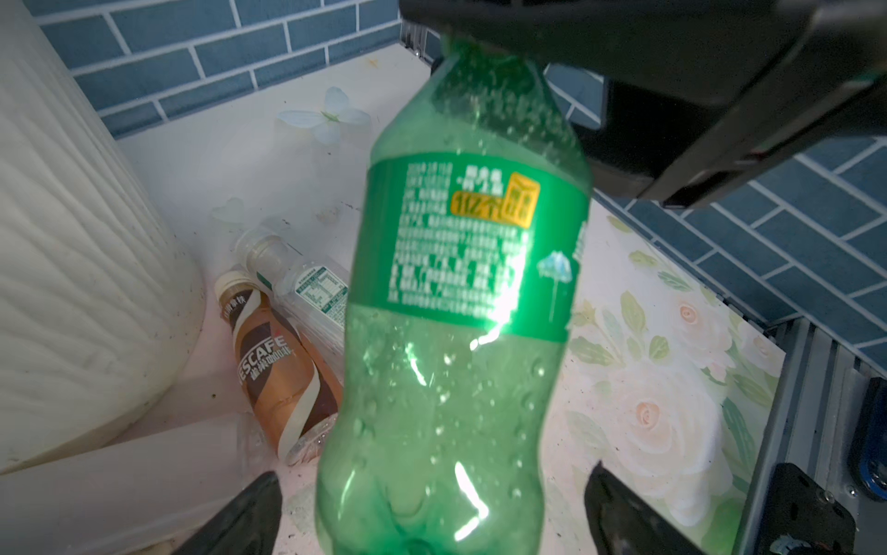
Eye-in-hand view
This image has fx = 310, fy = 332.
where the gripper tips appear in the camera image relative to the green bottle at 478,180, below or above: Below.
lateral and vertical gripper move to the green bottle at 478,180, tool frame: Right by 1.1 centimeters and up by 8.0 centimeters.
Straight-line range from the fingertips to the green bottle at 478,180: 8.1 centimeters.
